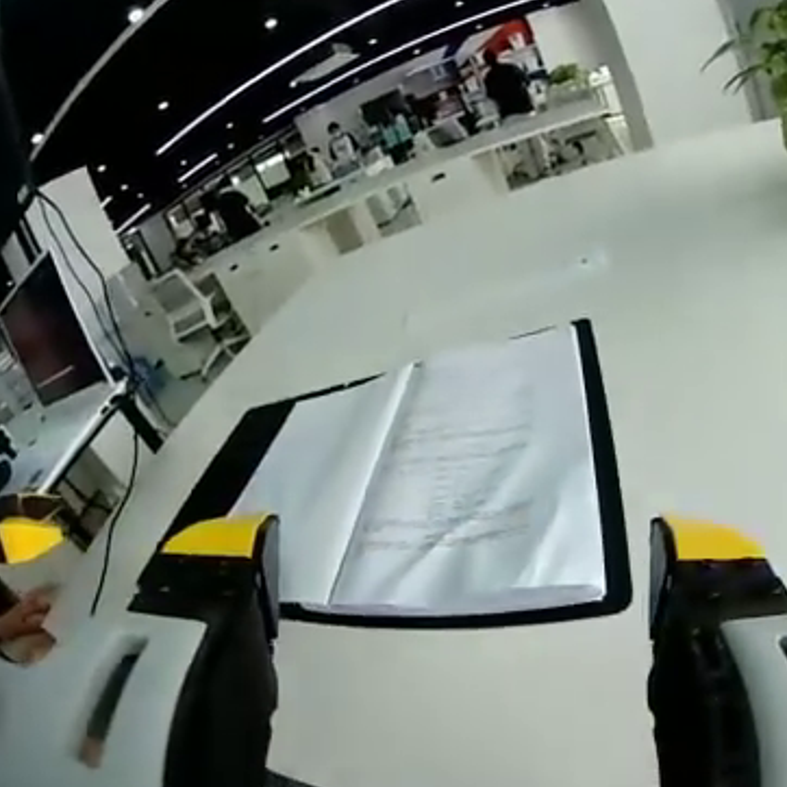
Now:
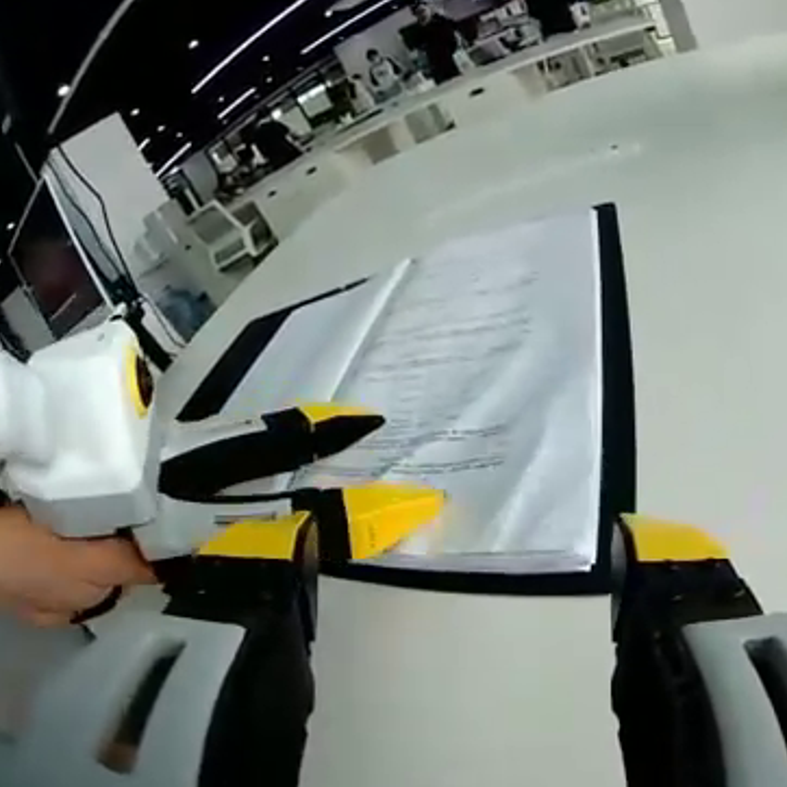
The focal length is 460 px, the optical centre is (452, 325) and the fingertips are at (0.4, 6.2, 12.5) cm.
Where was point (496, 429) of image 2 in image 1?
[518, 507]
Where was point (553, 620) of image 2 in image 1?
[581, 639]
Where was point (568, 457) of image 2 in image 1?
[576, 523]
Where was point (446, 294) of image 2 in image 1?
[455, 399]
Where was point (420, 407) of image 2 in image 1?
[452, 494]
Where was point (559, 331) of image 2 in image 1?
[558, 432]
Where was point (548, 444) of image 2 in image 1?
[562, 513]
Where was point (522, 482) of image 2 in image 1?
[544, 542]
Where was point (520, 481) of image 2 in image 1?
[543, 541]
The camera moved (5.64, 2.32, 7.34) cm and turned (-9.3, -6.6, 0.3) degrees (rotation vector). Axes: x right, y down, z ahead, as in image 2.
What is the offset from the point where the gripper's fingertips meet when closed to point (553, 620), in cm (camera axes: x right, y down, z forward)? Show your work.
In image 1: (581, 639)
Lens distortion: too large to triangulate
Depth by eye ≈ 14.0 cm
Right of the camera ≈ 3.7 cm
Down from the camera ≈ 10.8 cm
Offset = (right, down, depth) − fingertips = (3.7, 10.8, 14.0) − (0.4, 6.2, 12.5) = (3.3, 4.6, 1.5) cm
Would closing now pinch that exact spot? no
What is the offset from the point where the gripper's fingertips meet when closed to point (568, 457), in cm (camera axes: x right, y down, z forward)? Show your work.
In image 1: (576, 523)
Lens distortion: too large to triangulate
Depth by eye ≈ 18.5 cm
Right of the camera ≈ 4.9 cm
Down from the camera ≈ 5.6 cm
Offset = (right, down, depth) − fingertips = (4.9, 5.6, 18.5) − (0.4, 6.2, 12.5) = (4.5, -0.6, 6.0) cm
Would closing now pinch that exact spot? no
